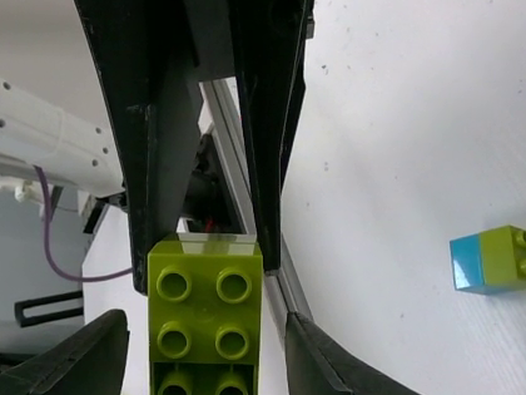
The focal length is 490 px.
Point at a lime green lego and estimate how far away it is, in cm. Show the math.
Position in the image: (206, 276)
Endpoints: (149, 322), (259, 325)
Size in the image = sqrt((259 - 149)**2 + (325 - 322)**2) = 110 px
Physical size ~ 3.1 cm
Distance from the camera = focal length * physical size / size in the image = 490 * 3.1 / 110 = 13.8 cm
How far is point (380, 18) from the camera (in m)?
0.432
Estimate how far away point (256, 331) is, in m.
0.136
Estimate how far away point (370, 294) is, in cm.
39.6
